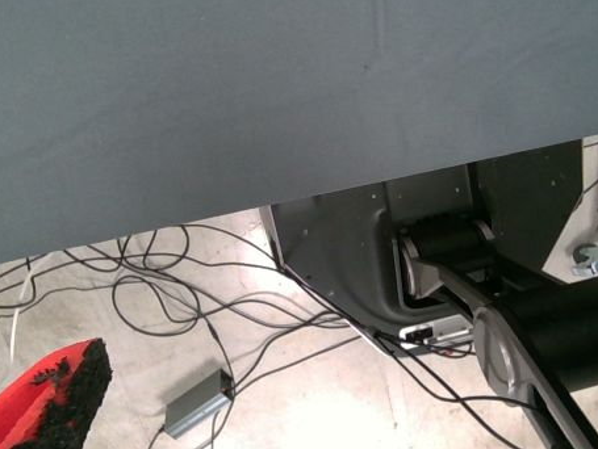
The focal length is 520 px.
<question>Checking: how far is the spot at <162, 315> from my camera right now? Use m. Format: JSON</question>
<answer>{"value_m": 1.307}</answer>
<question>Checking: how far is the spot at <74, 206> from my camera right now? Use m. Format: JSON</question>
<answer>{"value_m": 0.287}</answer>
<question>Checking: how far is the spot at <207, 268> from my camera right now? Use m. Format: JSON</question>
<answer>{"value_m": 1.263}</answer>
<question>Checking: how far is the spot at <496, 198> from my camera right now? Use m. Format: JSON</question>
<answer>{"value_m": 0.960}</answer>
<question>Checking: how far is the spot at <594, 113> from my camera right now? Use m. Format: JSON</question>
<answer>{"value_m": 0.306}</answer>
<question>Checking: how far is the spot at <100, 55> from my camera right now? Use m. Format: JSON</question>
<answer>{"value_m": 0.258}</answer>
